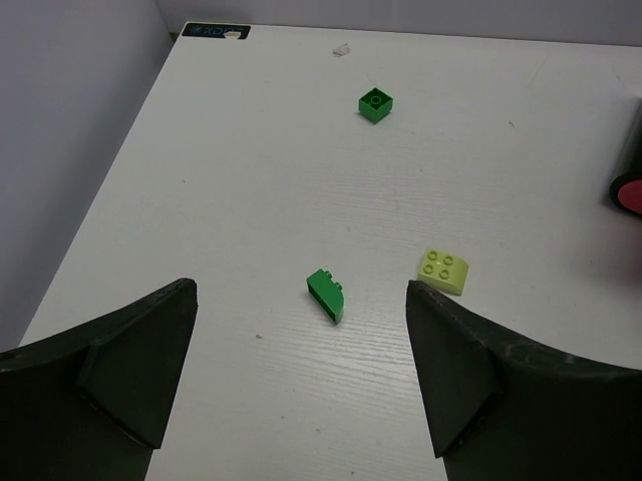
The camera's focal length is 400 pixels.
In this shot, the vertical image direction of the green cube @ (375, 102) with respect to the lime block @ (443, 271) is up.
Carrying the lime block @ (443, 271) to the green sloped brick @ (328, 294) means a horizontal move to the left in the frame.
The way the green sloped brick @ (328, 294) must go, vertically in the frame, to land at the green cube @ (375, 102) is up.
